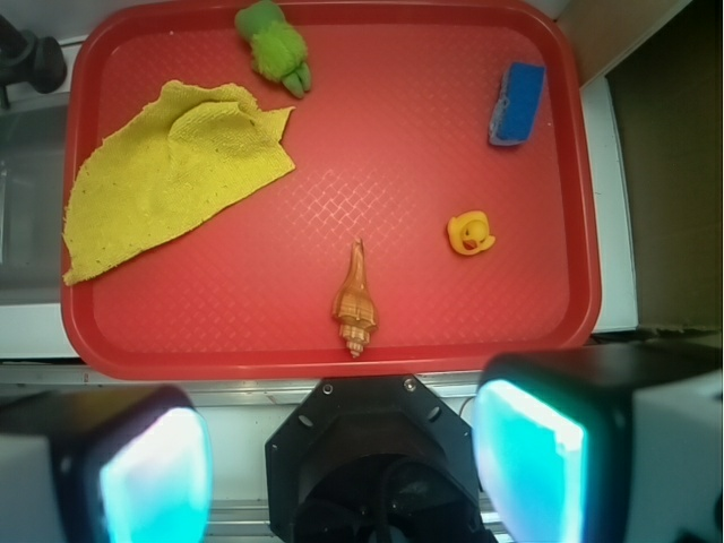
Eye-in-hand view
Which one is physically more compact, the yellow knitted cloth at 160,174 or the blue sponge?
blue sponge

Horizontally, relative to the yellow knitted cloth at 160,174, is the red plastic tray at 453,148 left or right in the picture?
right

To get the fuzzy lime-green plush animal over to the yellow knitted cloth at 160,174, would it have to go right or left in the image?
left

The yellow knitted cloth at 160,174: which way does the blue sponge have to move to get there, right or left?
left

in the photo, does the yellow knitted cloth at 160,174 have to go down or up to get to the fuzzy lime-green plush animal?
up

